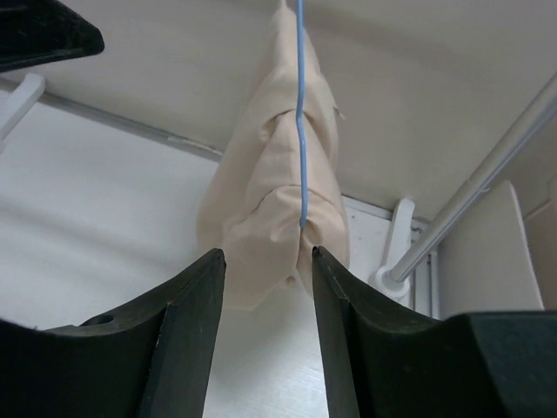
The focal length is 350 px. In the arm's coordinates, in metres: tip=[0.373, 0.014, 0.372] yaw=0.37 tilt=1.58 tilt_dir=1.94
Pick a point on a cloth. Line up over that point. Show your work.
Cloth: at (248, 218)
Going straight down, the gripper lands at: (219, 414)
Offset right in the image ≈ -0.003 m
Offset up in the image ≈ 0.090 m
Image right, in the arm's axes = (cos(yaw), sin(yaw)) = (cos(0.37), sin(0.37)) = (0.932, 0.362)
Image up, in the arm's axes = (-sin(yaw), cos(yaw)) = (-0.362, 0.932)
Move = offset right · image right + offset up · image up = -0.003 · (0.932, 0.362) + 0.090 · (-0.362, 0.932) = (-0.035, 0.083) m
Target = tip + move = (0.373, 0.014) + (-0.035, 0.083) = (0.338, 0.097) m
Length of the move = √((-0.035)² + 0.083²) = 0.090 m
Lined up before the move (within 0.02 m)? 0.090 ≥ 0.02, so no
